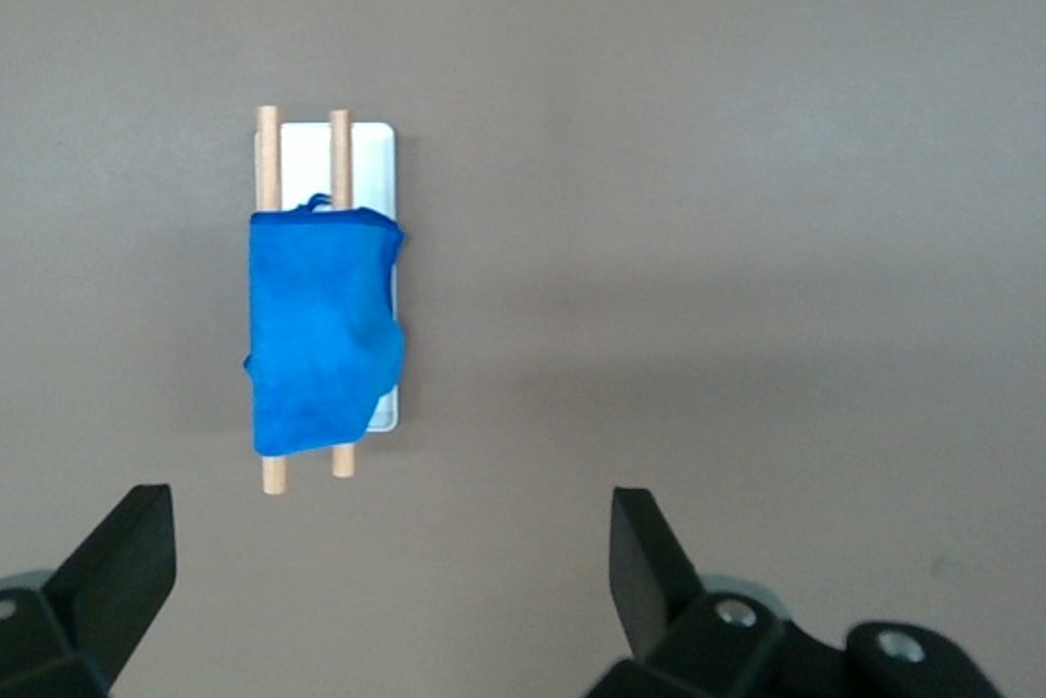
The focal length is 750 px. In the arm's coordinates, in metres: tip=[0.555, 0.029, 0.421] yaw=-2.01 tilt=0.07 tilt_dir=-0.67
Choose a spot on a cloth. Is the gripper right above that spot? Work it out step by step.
Cloth: at (324, 359)
Spot straight below the gripper: (418, 322)
Gap right in the image ≈ -0.057 m
Gap up in the image ≈ -0.009 m
Image right, in the arm's axes = (cos(yaw), sin(yaw)) = (cos(-2.01), sin(-2.01)) = (-0.425, -0.905)
Image up, in the arm's axes = (-sin(yaw), cos(yaw)) = (0.905, -0.425)
Move = gap right × image right + gap up × image up = -0.057 × (-0.425, -0.905) + (-0.009) × (0.905, -0.425) = (0.016, 0.055) m
New position = tip + move = (0.555, 0.029) + (0.016, 0.055) = (0.571, 0.084) m
Distance to move = √(0.016² + 0.055²) = 0.057 m
Lined up (within 0.02 m)? 0.057 ≥ 0.02, so no
